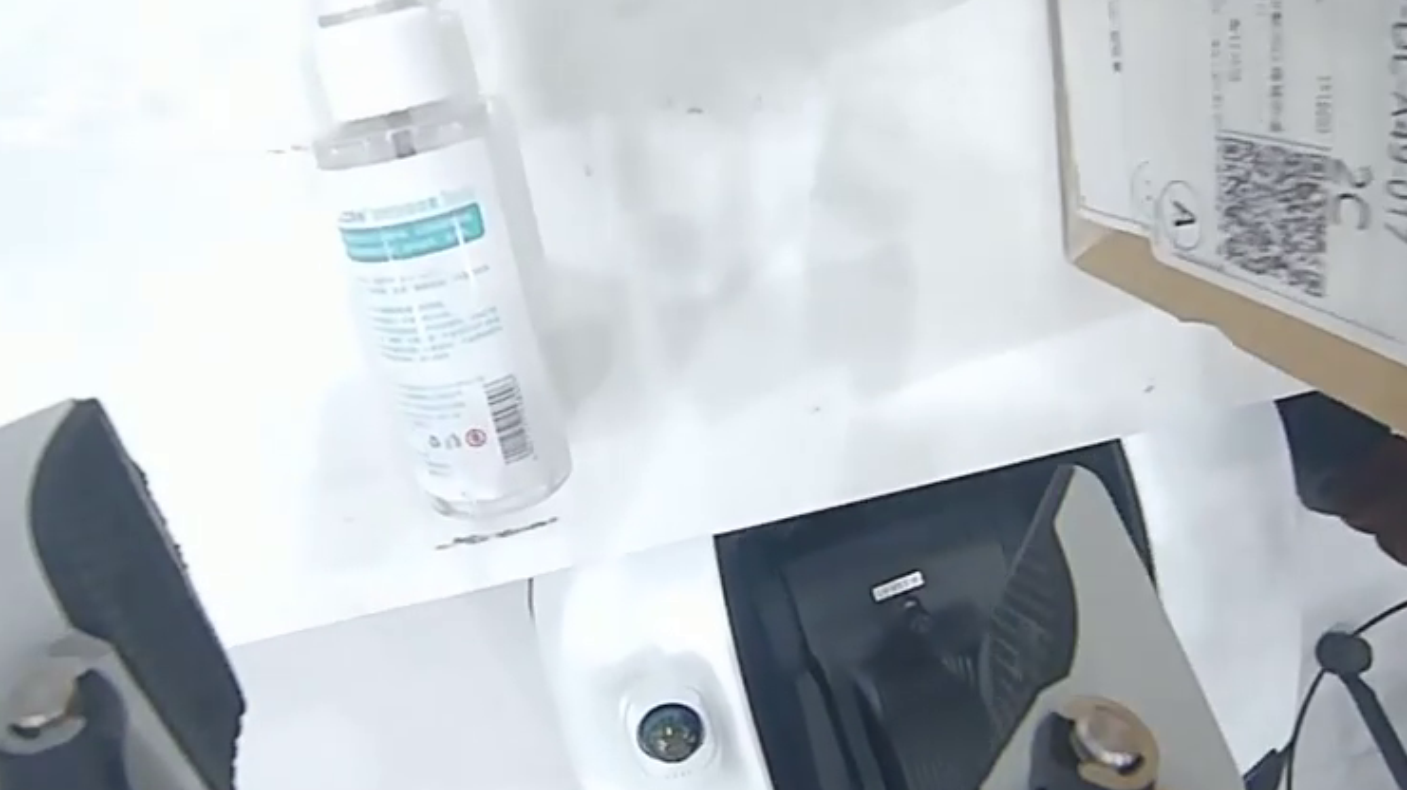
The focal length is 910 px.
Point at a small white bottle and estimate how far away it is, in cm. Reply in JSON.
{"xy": [426, 217], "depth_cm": 19.1}
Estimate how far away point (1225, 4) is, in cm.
16.0
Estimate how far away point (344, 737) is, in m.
1.069
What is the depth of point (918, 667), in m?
0.746
